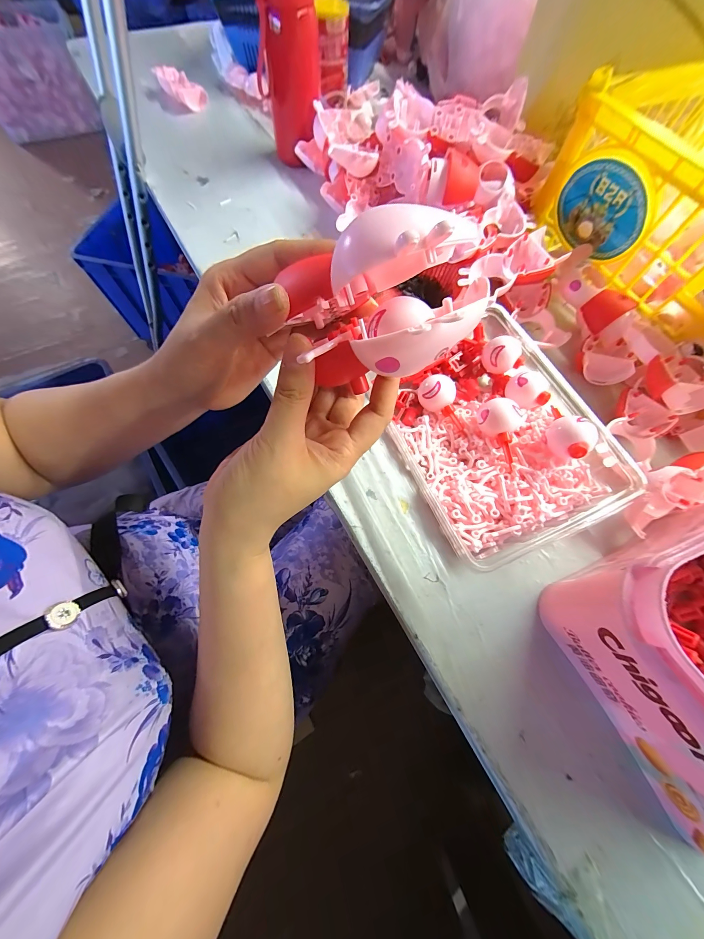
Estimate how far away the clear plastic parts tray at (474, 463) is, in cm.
27.7
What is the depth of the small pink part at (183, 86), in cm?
54.3
